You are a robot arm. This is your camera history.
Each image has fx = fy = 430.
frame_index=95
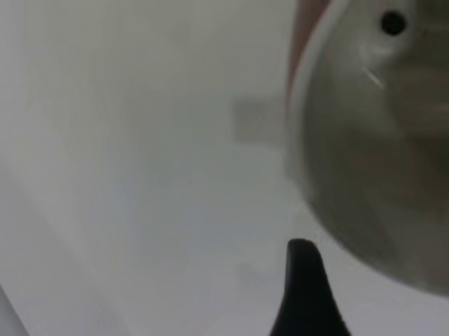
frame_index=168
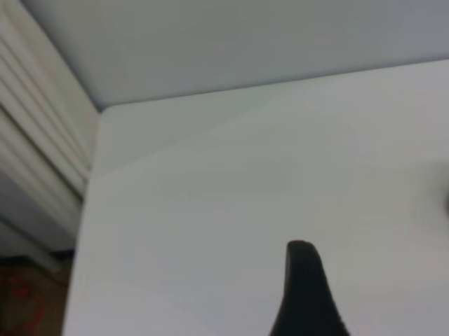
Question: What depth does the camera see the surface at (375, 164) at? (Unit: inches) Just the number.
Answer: 28.2

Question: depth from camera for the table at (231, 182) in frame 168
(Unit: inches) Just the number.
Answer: 29.3

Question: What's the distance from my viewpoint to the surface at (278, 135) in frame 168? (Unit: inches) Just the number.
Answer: 30.5

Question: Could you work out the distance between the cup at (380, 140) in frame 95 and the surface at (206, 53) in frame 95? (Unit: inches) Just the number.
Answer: 3.2

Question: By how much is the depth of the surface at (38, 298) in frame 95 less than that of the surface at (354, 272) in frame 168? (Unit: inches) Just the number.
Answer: 11.0

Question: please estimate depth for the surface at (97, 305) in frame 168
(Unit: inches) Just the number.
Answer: 26.5

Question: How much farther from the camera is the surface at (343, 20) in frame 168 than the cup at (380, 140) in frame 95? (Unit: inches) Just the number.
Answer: 20.9

